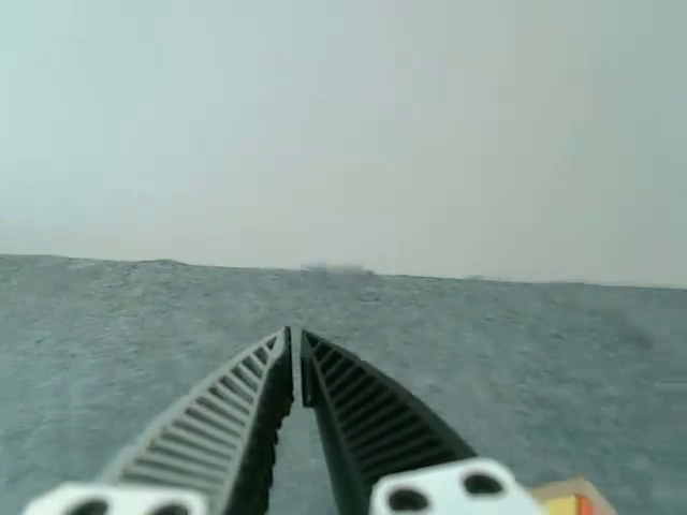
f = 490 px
### Please determine how far apart the spot at (421, 86) and the pale wall at (344, 130) are. No need to be exact.
7cm

### Distance of the pale wall at (344, 130) from the lens? No need to be exact.
42cm

### How far away from the viewer does the spot at (421, 86) sit? No need to be exact.
40cm

